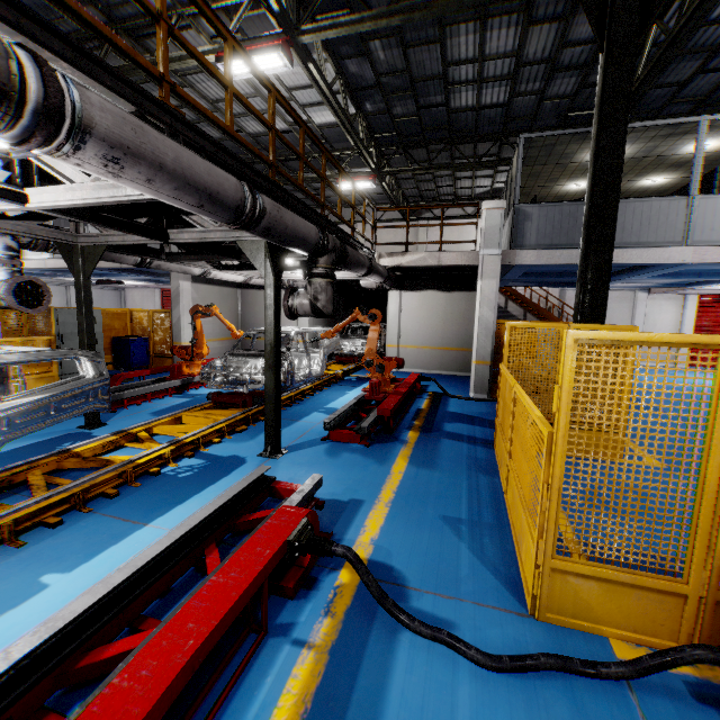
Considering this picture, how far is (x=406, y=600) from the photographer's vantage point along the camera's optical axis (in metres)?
2.96

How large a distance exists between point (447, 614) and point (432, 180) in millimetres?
19307

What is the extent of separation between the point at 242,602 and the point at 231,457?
3.75m

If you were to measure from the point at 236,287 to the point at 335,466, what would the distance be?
1314cm

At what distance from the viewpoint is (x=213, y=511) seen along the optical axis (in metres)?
3.48

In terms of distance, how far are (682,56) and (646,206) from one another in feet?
13.8

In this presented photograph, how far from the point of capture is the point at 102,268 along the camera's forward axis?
14.2 m

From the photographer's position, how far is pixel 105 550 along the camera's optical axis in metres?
3.45

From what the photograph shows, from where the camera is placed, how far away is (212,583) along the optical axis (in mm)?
2266

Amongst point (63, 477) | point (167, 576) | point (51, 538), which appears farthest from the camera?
point (63, 477)

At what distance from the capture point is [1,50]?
178cm

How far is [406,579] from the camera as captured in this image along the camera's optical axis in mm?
3182

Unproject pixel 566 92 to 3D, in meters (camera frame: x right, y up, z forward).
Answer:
(6.30, 8.16, 10.99)

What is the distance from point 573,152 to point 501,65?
3.14 m

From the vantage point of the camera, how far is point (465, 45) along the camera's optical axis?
9.20m

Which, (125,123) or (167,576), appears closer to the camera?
(125,123)

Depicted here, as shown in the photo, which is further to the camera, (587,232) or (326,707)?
(587,232)

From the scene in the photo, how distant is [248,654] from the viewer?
241 cm

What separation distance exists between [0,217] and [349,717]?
24.8 ft

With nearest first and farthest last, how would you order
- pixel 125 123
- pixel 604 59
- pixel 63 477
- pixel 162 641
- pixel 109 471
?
pixel 162 641 < pixel 125 123 < pixel 109 471 < pixel 63 477 < pixel 604 59

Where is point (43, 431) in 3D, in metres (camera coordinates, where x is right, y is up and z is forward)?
(-5.83, -1.31, 6.62)

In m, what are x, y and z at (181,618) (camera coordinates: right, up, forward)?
(-0.99, -1.44, 2.00)

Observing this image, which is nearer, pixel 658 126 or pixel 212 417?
pixel 212 417
